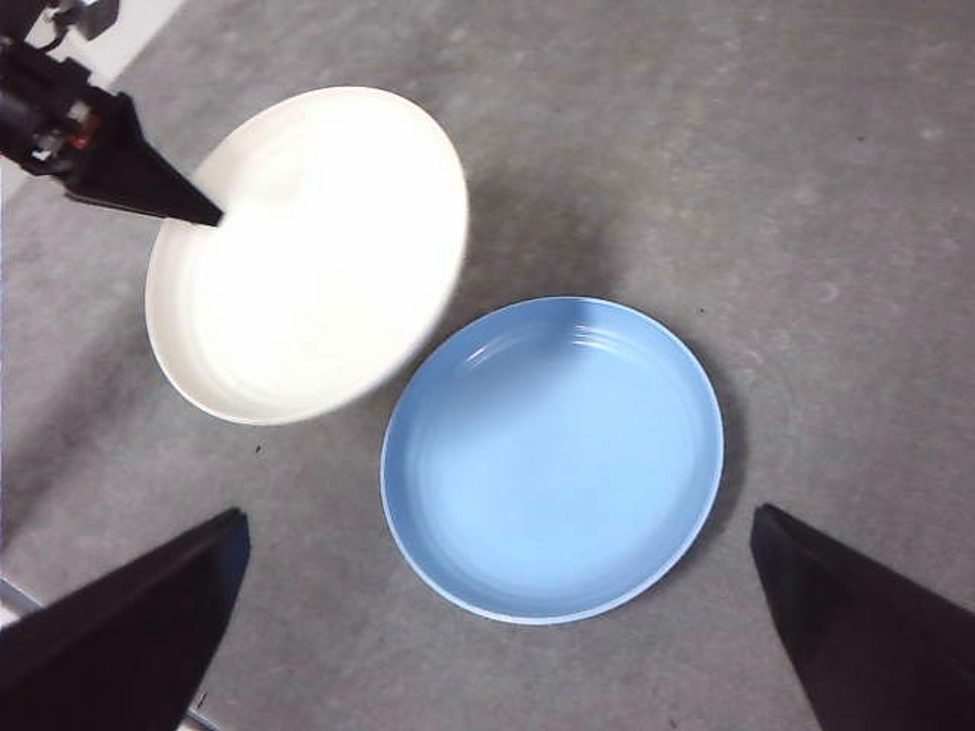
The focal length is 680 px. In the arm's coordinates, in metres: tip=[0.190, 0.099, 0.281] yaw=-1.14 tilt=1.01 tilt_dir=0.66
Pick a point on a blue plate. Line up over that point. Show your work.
Blue plate: at (552, 457)
Spot straight below the gripper: (680, 722)
Offset right in the picture ≈ -0.053 m
Offset up in the picture ≈ 0.139 m
Picture right, in the arm's axes = (cos(yaw), sin(yaw)) = (cos(-1.14), sin(-1.14)) = (0.418, -0.909)
Picture up, in the arm's axes = (-sin(yaw), cos(yaw)) = (0.909, 0.418)
Move = offset right · picture right + offset up · picture up = -0.053 · (0.418, -0.909) + 0.139 · (0.909, 0.418) = (0.104, 0.106) m
New position = tip + move = (0.190, 0.099) + (0.104, 0.106) = (0.294, 0.205) m
Length of the move = √(0.104² + 0.106²) = 0.148 m
Lined up before the move (within 0.02 m)? 0.148 ≥ 0.02, so no
